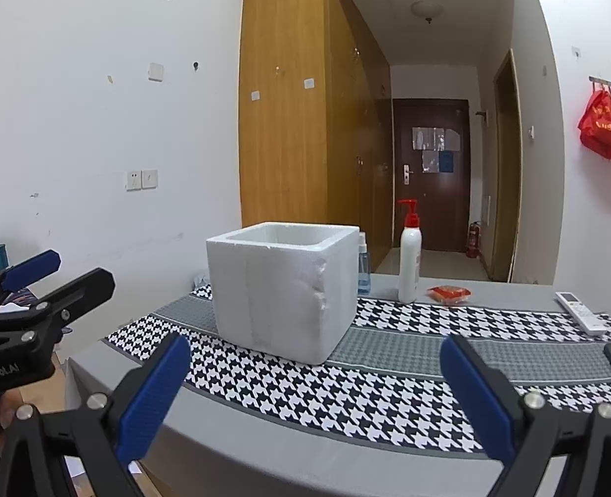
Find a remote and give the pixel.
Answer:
(581, 312)

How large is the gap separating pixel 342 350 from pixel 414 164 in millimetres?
3839

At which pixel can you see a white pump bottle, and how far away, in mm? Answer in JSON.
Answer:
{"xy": [409, 266], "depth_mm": 552}

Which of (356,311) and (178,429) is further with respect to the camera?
(356,311)

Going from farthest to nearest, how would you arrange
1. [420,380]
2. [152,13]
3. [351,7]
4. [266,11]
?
[351,7]
[266,11]
[152,13]
[420,380]

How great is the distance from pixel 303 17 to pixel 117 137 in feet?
4.241

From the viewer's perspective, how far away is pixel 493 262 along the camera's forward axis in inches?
103.04

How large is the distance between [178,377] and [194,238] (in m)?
1.576

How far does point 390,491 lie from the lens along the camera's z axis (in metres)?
0.188

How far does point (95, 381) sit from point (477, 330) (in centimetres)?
61.1

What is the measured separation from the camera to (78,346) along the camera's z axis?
0.937 meters

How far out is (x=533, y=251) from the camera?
4.898 ft

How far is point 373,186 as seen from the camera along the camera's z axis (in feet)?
9.153

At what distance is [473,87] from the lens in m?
3.161

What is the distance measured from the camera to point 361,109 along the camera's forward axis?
7.410ft

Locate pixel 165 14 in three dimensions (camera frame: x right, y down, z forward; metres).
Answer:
(-0.733, -1.200, 1.083)

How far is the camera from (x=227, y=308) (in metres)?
0.429

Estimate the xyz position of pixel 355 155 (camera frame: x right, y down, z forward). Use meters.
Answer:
(0.365, -0.686, 2.151)

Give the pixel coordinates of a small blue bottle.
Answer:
[364, 271]

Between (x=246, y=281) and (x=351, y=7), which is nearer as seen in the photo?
(x=246, y=281)
